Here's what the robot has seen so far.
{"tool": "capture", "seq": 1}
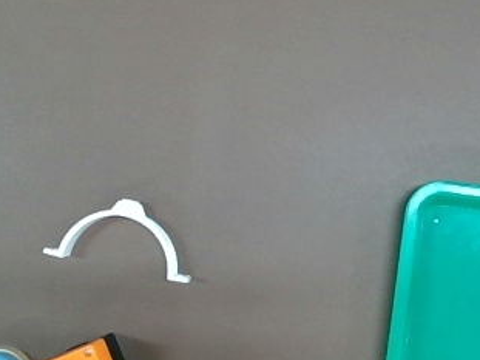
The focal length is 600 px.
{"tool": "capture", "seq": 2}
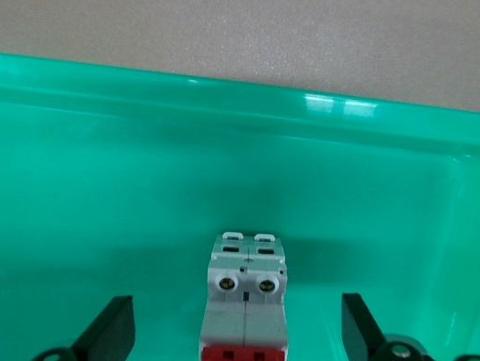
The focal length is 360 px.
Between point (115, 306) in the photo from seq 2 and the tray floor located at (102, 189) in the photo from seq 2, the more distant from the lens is the tray floor located at (102, 189) in the photo from seq 2.
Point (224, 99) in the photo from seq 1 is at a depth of 63.9 cm.
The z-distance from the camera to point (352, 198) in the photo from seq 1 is 61.7 cm.
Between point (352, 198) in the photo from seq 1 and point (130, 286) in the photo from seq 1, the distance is 25.1 cm.
